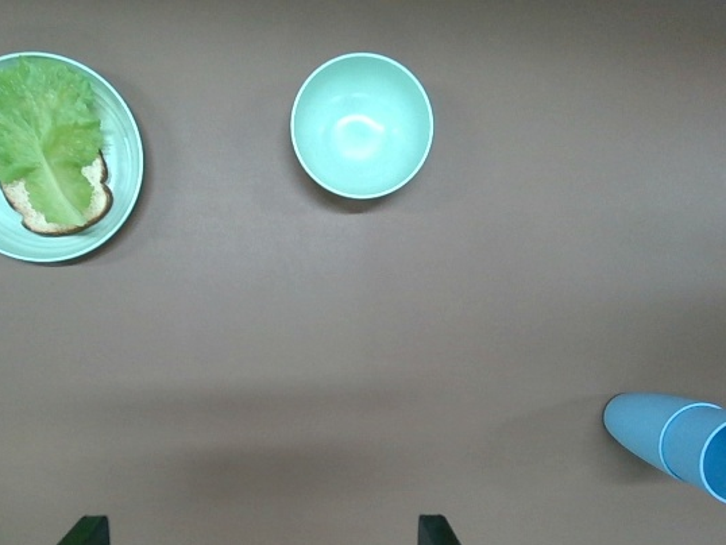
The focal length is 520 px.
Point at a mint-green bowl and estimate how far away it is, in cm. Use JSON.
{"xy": [362, 113], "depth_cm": 52.3}
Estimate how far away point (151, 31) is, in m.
0.517
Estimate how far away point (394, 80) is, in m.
0.495
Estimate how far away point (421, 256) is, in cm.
55.3
